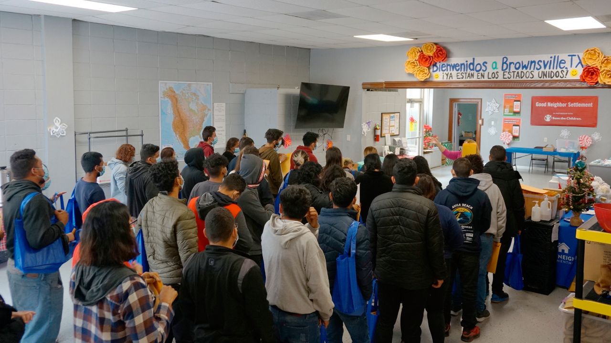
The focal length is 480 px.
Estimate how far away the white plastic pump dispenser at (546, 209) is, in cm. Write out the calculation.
Opposite edges: (545, 195), (546, 220)
Real size ≈ 26.3 cm
Apparent size = √((546 − 545)² + (220 − 195)²) = 25 px
Depth = focal length × real size ÷ apparent size = 480 × 26.3 ÷ 25 = 505.0 cm
